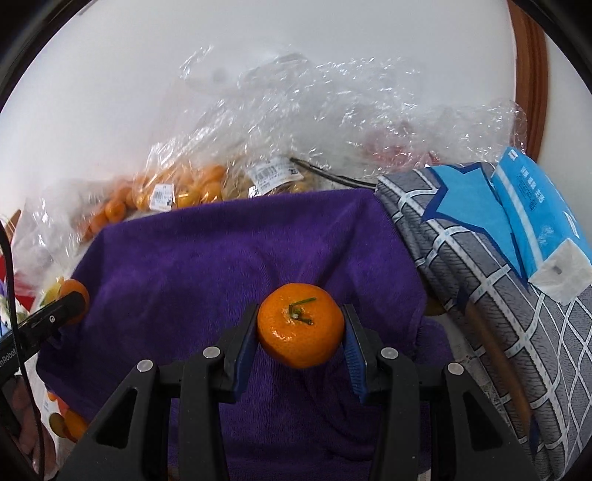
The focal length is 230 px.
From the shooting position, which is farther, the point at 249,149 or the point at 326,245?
the point at 249,149

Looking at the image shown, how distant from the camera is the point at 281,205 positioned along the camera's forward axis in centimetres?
19.6

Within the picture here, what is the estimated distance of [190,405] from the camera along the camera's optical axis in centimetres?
4.8

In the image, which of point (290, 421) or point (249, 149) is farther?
point (249, 149)

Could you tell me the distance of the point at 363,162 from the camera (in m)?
0.236

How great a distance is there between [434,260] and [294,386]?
121mm

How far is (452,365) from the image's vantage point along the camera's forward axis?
0.064 m

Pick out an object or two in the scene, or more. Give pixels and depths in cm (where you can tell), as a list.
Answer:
- blue tissue pack (533, 215)
- purple towel (222, 266): 18.7 cm
- green stem (295, 314): 9.5 cm

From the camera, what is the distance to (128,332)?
146 mm

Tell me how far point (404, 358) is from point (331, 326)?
3.5 centimetres

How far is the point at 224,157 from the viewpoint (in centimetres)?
27.3

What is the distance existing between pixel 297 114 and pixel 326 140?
0.174ft

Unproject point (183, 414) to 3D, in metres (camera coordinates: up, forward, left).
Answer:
(-0.045, 0.044, 0.032)

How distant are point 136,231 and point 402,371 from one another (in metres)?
0.270

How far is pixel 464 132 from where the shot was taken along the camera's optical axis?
25.4cm

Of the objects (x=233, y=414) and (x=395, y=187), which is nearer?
(x=233, y=414)

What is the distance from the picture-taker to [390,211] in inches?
6.73

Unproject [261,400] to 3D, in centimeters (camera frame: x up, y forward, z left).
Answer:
(-8.5, 10.9, 2.3)
